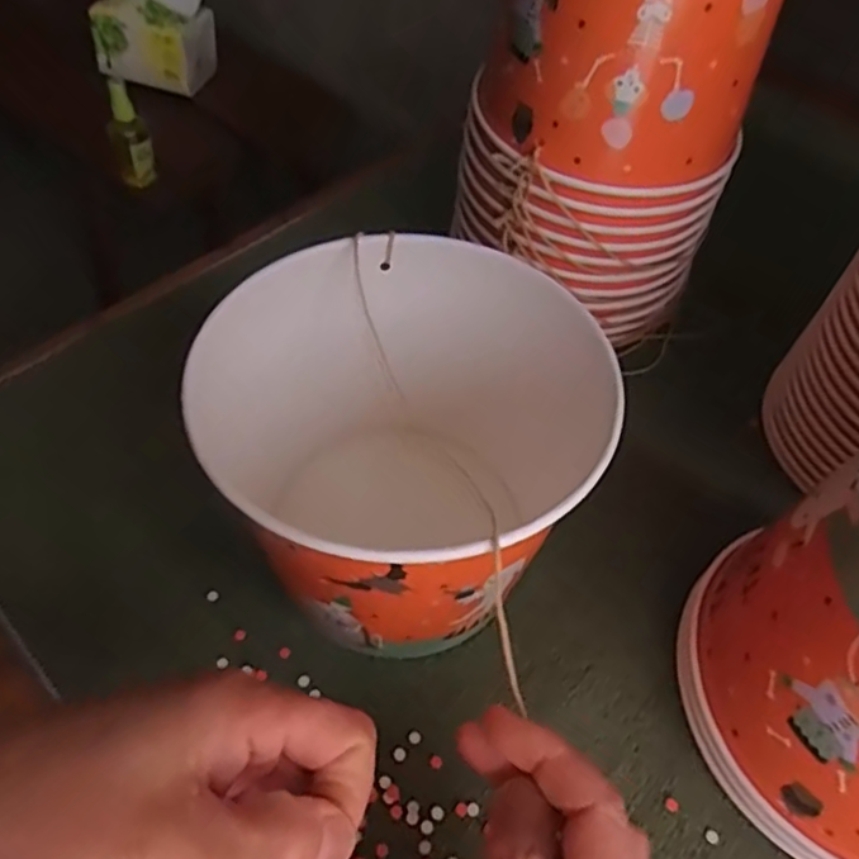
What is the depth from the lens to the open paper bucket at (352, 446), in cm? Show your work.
Edges: (182, 421), (624, 421)
Actual size across the view ≈ 20.5 cm
Size in pixels = 624 − 182 = 442 px
Focal length ≈ 740 px
Distance from the camera = focal length × actual size / size in pixels = 740 × 20.5 / 442 = 34.3 cm
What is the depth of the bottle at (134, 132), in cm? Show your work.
Edges: (111, 77), (145, 187)
Actual size across the view ≈ 13.3 cm
Size in pixels = √((145 − 111)² + (187 − 77)²) = 115 px
Distance from the camera = focal length × actual size / size in pixels = 740 × 13.3 / 115 = 85.6 cm
